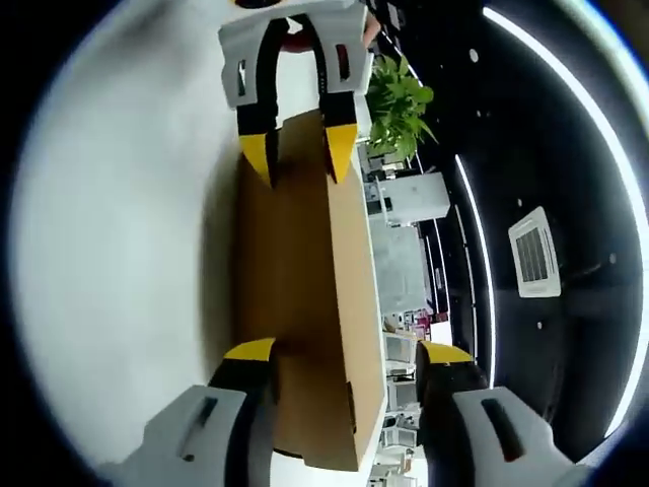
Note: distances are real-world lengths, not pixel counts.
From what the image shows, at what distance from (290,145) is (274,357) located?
0.164 meters

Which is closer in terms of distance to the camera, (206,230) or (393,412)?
(206,230)

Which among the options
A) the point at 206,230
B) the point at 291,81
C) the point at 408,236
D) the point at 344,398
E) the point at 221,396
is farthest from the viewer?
the point at 408,236

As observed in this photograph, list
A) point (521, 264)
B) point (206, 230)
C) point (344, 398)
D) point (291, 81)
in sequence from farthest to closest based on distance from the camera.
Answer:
1. point (521, 264)
2. point (291, 81)
3. point (206, 230)
4. point (344, 398)

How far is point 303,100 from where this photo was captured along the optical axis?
1.386 feet

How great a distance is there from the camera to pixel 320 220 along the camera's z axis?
5.45 inches

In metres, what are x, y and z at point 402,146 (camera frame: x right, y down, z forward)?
(0.205, -0.325, 0.610)

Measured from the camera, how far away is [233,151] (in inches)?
7.67

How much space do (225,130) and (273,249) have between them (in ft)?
0.503

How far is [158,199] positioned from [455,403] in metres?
0.196

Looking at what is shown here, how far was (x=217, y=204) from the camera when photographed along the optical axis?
17.1 cm

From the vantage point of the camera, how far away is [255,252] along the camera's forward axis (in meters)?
0.151

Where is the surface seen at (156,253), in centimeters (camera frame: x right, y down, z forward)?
(-12.3, 0.4, 10.6)

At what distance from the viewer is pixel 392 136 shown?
1.929ft

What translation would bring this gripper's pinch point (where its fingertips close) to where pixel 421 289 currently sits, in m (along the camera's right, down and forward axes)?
(0.442, 0.173, 0.963)

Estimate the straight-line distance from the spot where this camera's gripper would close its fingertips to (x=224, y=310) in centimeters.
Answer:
11.4

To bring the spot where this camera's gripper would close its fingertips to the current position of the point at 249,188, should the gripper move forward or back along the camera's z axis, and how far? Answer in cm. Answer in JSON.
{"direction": "forward", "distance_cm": 5.0}

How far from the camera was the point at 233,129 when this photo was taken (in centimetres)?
19.4

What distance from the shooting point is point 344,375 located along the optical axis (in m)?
0.103

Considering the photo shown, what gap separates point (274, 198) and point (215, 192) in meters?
0.063

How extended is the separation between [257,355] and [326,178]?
12.2cm

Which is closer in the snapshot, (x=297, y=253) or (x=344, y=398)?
(x=344, y=398)

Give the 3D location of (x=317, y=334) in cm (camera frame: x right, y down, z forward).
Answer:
(-1.1, 4.9, 11.4)

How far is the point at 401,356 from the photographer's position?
2.154 metres

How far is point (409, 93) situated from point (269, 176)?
0.571 metres

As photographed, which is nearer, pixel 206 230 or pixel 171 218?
pixel 171 218

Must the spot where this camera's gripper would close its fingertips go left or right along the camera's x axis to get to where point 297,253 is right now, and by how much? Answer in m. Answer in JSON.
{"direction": "left", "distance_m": 0.037}
